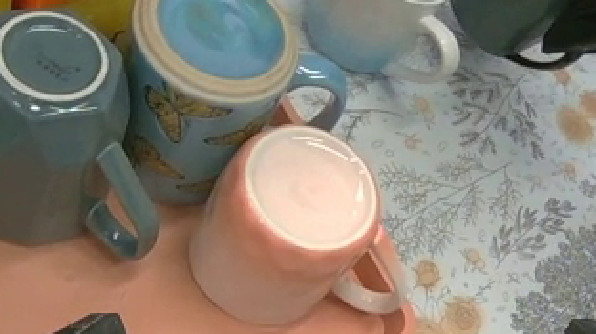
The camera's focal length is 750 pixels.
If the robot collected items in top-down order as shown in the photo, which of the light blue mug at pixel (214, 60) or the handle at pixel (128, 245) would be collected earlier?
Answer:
the light blue mug
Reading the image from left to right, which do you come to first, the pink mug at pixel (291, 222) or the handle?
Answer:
the handle
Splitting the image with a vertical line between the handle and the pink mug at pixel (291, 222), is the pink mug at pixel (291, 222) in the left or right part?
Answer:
right
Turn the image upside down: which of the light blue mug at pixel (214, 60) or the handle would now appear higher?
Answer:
the handle
